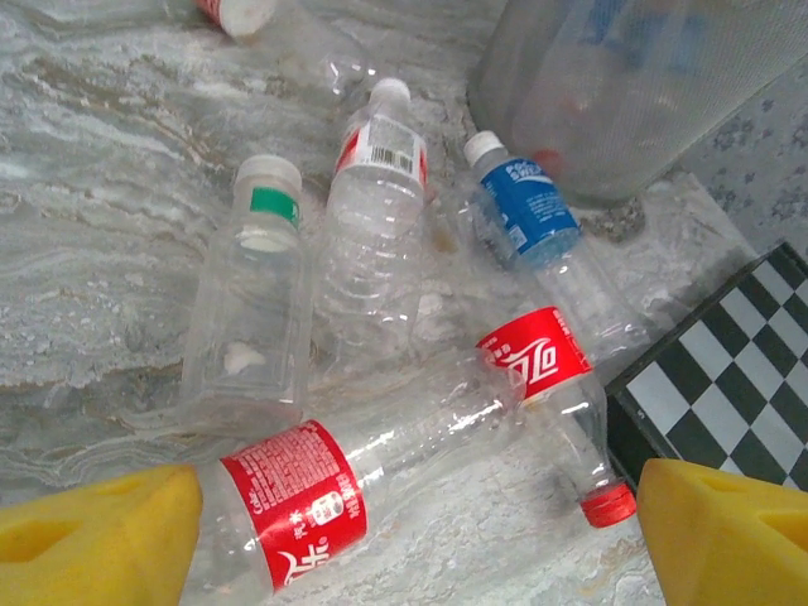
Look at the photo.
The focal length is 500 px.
Query: Can you estimate how wide the red label near 296,482 actually is?
Result: 4.4 centimetres
Query: Measure the width of the white-capped bottle near 245,366 from the image.
Result: 5.7 centimetres
Query: Guess how far the red label near 296,482 is from the lens.
Result: 20.4 centimetres
Query: Tell me how long the white-capped bottle near 245,366 is, end to end.
Result: 16.4 centimetres
Query: What depth would a depth sensor at the camera report for the white-capped bottle near 245,366?
Result: 22.6 centimetres
